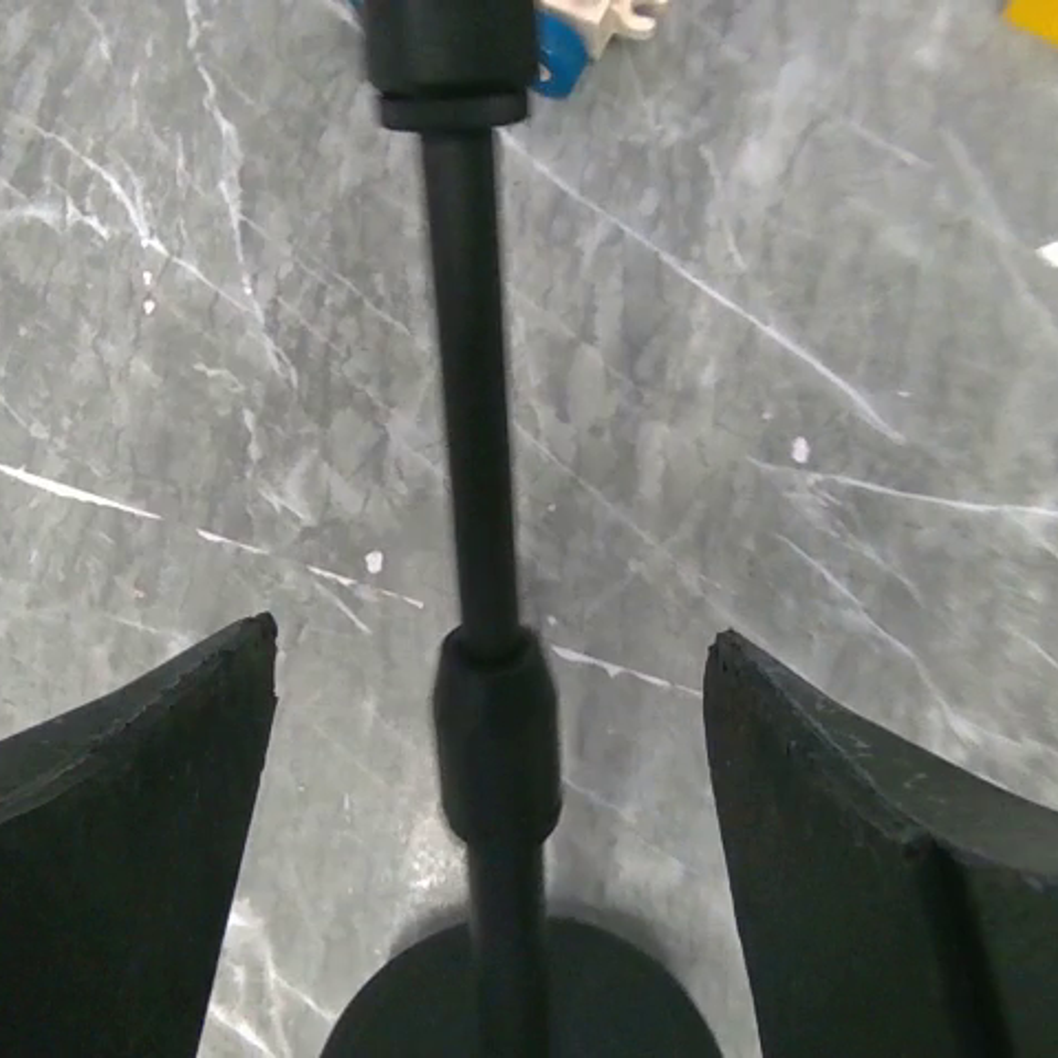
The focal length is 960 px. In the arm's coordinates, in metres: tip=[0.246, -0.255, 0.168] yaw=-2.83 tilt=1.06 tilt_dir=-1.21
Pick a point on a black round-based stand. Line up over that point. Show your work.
Black round-based stand: at (624, 1012)
Going straight down, the gripper lands at: (502, 651)
Gap right in the image ≈ 0.021 m
Gap up in the image ≈ -0.097 m
Image right, in the arm's axes = (cos(yaw), sin(yaw)) = (cos(-2.83), sin(-2.83)) = (-0.952, -0.307)
Image up, in the arm's axes = (-sin(yaw), cos(yaw)) = (0.307, -0.952)
Move = gap right × image right + gap up × image up = 0.021 × (-0.952, -0.307) + (-0.097) × (0.307, -0.952) = (-0.050, 0.086) m
Target = tip + move = (0.246, -0.255) + (-0.050, 0.086) = (0.196, -0.169) m
Distance to move = √((-0.050)² + 0.086²) = 0.099 m
Lined up before the move (within 0.02 m)? 0.099 ≥ 0.02, so no
